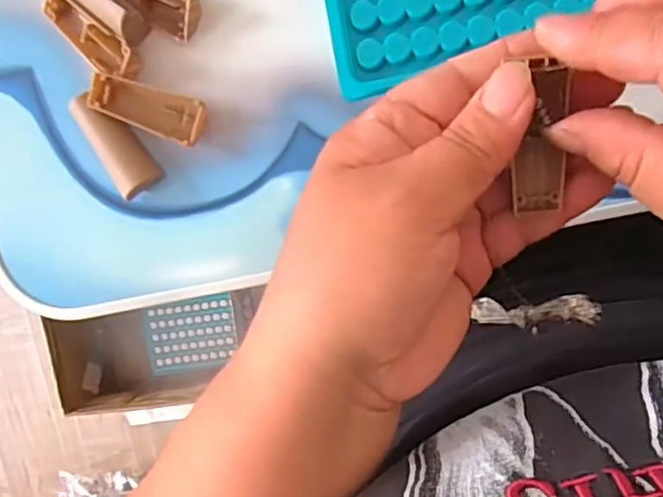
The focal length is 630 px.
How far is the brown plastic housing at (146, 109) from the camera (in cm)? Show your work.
Edge pixels: (90, 88), (204, 127)
Physical size: about 5.4 cm
Size in the image = sqrt((204 - 90)^2 + (127 - 88)^2) = 120 px
Depth = focal length * physical size / size in the image = 630 * 5.4 / 120 = 28.4 cm
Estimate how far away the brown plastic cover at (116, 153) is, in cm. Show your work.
Edge pixels: (83, 93), (144, 190)
Physical size: about 5.2 cm
Size in the image = sqrt((144 - 83)^2 + (190 - 93)^2) = 115 px
Depth = focal length * physical size / size in the image = 630 * 5.2 / 115 = 28.5 cm
